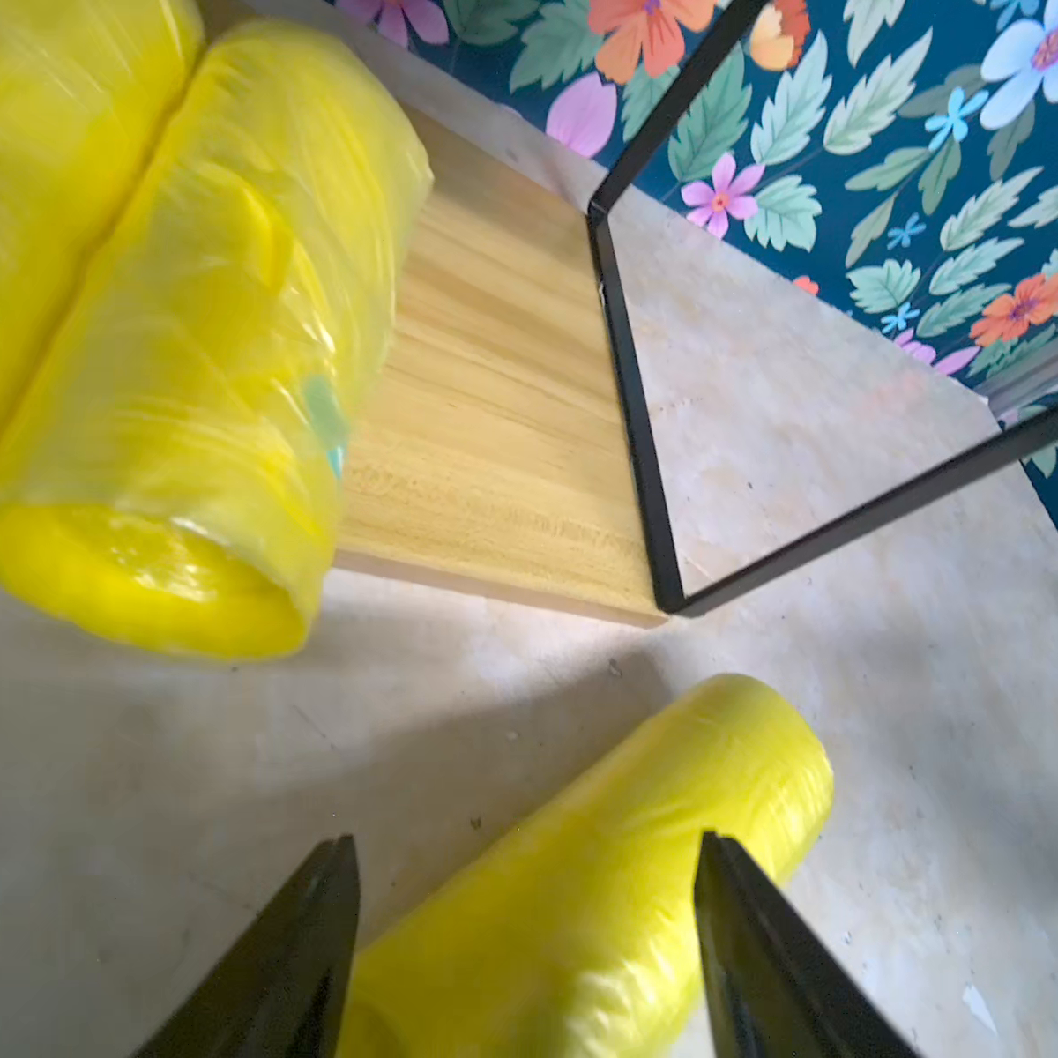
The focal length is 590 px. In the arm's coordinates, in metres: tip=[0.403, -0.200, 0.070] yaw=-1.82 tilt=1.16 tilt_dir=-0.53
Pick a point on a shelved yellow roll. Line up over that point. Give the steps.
Shelved yellow roll: at (157, 512)
Where the gripper would land: (486, 879)
Error right in the picture ≈ -0.066 m
Error up in the picture ≈ 0.034 m
Picture right, in the arm's axes = (cos(yaw), sin(yaw)) = (cos(-1.82), sin(-1.82)) = (-0.247, -0.969)
Picture up, in the arm's axes = (-sin(yaw), cos(yaw)) = (0.969, -0.247)
Move = error right * picture right + error up * picture up = -0.066 * (-0.247, -0.969) + 0.034 * (0.969, -0.247) = (0.049, 0.056) m
Goal = tip + move = (0.403, -0.200) + (0.049, 0.056) = (0.452, -0.144) m
Length of the move = sqrt(0.049^2 + 0.056^2) = 0.074 m
Already lined up (within 0.02 m)? 0.074 >= 0.02, so no
